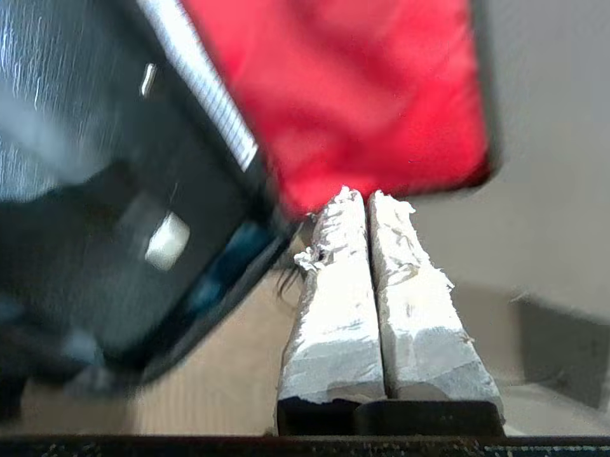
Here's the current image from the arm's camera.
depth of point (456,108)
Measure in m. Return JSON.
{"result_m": 0.290}
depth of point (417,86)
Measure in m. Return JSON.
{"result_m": 0.290}
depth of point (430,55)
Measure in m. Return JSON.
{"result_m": 0.272}
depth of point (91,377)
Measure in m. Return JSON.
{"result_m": 0.312}
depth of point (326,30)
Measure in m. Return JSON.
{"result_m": 0.273}
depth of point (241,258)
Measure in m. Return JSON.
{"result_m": 0.362}
